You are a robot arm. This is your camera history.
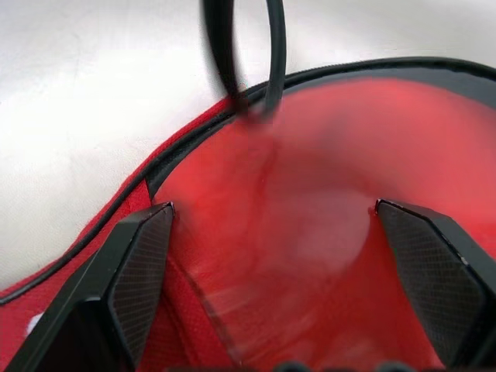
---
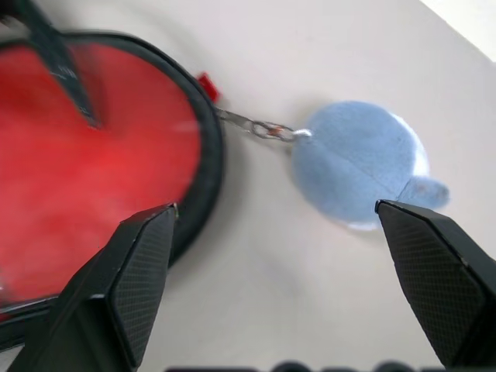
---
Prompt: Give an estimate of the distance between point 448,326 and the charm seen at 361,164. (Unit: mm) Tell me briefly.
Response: About 157 mm apart.

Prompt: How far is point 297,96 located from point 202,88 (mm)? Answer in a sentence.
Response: The distance is about 86 mm.

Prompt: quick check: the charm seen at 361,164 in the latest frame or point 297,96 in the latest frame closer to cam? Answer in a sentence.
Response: The charm seen at 361,164 in the latest frame is closer to the camera.

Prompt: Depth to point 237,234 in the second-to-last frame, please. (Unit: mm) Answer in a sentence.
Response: I'd say 99 mm.

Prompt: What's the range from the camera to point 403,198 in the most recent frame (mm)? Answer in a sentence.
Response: The depth is 211 mm.

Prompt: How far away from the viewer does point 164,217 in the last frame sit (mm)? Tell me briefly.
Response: 92 mm.

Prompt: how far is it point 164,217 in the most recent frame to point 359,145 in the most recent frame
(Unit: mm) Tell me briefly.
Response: Approximately 169 mm.

